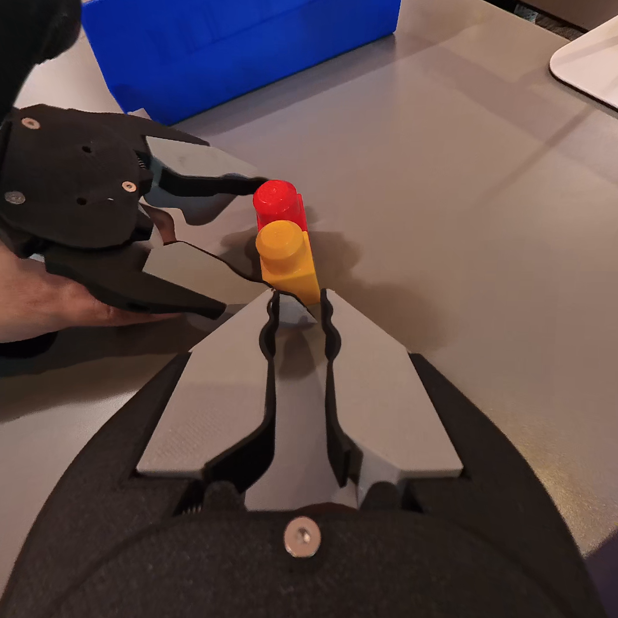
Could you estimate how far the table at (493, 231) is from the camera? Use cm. 22.0 cm
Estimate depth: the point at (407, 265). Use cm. 21.8 cm
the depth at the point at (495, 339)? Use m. 0.187 m
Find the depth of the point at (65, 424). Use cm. 20.1 cm
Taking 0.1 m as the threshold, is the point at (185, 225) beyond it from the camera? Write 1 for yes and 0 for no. 1
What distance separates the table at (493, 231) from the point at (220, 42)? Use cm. 27.8 cm
